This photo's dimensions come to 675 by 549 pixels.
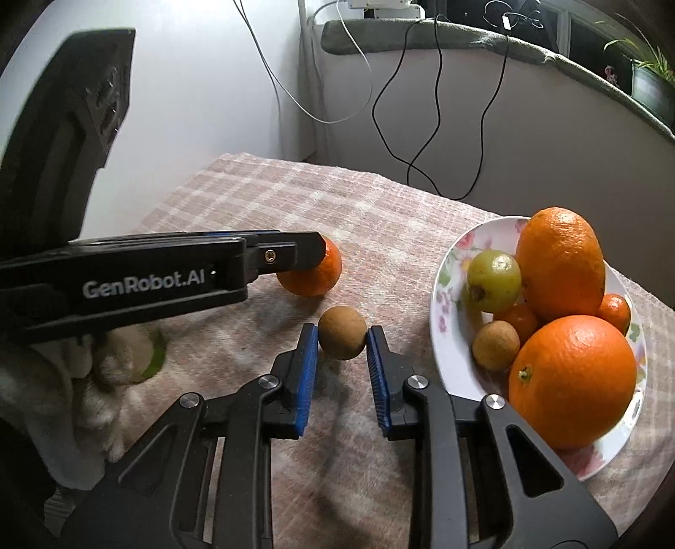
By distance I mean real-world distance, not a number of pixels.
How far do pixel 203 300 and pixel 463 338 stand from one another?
4.65 inches

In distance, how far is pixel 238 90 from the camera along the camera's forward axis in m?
0.335

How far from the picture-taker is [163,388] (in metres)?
0.125

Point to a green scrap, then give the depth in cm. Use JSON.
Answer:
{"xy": [155, 357], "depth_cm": 13.5}

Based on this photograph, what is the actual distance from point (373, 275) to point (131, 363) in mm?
183

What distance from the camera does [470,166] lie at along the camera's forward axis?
1.434ft

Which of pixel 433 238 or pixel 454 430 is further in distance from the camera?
pixel 433 238

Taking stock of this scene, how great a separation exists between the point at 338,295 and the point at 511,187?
1.509 feet

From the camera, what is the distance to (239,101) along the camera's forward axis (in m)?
0.350

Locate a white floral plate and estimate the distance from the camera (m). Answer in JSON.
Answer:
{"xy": [448, 271], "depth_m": 0.135}

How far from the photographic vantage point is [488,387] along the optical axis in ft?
0.338

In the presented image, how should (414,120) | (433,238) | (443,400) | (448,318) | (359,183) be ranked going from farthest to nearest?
1. (414,120)
2. (359,183)
3. (433,238)
4. (448,318)
5. (443,400)

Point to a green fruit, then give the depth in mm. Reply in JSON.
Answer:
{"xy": [494, 273], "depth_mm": 114}

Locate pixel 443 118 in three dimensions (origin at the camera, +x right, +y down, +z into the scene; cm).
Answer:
(18.6, -26.6, 38.4)

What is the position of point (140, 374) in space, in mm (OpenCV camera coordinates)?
(-134, 73, 127)

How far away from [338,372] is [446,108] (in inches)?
17.68

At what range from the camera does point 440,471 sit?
43 mm

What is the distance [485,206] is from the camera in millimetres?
482

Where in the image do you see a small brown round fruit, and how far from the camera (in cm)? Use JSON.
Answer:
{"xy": [342, 330], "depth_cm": 11.9}

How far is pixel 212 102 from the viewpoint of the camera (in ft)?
1.008

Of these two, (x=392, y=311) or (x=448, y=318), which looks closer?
(x=448, y=318)
